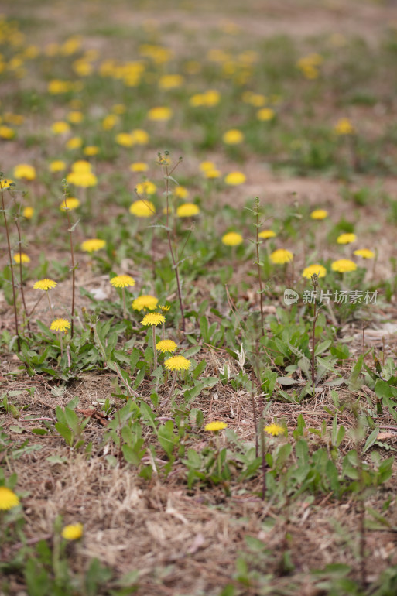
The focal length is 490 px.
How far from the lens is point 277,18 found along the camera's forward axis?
12.8 meters

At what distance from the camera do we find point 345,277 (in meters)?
3.52

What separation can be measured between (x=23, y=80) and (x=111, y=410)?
7.30 m

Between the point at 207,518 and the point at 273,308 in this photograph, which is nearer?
the point at 207,518

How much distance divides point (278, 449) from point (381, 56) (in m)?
8.90

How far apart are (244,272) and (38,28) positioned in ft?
32.6

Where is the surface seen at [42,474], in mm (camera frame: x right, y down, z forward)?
(-701, 794, 2195)

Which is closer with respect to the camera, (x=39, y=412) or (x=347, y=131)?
(x=39, y=412)

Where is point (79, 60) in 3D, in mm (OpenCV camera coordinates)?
(-2109, -4198, 8591)

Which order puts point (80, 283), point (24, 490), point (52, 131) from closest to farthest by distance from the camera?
point (24, 490), point (80, 283), point (52, 131)

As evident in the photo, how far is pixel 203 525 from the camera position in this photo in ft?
6.52

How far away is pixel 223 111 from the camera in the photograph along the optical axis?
690 cm

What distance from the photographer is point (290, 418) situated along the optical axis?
2.54m

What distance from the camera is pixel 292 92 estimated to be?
7612 millimetres

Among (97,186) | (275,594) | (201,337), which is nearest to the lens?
(275,594)

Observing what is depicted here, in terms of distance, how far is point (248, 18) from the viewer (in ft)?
41.3

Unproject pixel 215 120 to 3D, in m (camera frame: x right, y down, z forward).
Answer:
(0.23, -2.42, 6.62)

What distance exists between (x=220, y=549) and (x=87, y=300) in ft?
6.57

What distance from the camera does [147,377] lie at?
2.79 metres

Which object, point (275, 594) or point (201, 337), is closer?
point (275, 594)

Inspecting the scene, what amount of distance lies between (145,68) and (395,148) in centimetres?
460

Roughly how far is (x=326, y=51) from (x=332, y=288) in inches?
293

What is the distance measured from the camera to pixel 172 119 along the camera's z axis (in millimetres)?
6801
